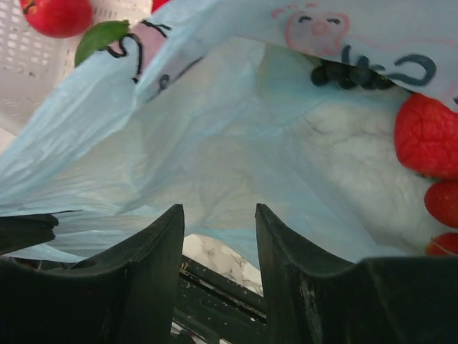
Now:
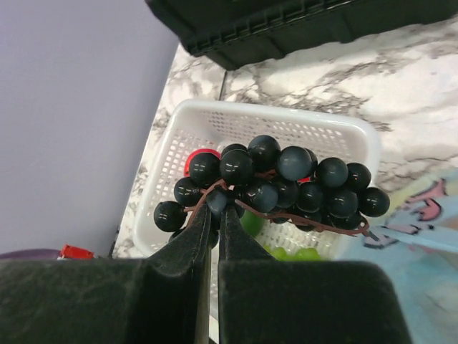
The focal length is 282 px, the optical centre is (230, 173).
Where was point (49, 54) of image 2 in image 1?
out of view
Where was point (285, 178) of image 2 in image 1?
moved
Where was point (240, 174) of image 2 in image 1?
moved
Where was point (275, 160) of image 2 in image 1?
moved
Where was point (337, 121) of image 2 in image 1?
out of view
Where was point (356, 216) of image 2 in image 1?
moved
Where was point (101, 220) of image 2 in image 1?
out of view
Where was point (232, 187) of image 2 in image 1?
moved
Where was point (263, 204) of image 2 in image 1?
moved
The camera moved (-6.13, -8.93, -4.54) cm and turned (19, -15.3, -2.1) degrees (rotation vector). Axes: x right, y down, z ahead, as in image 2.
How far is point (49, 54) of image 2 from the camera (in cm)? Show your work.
In image 1: out of view, so can't triangulate
Depth by eye ≈ 58.4 cm
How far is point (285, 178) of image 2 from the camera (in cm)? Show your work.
In image 1: it moved, so can't triangulate
Depth by eye ≈ 15.1 cm
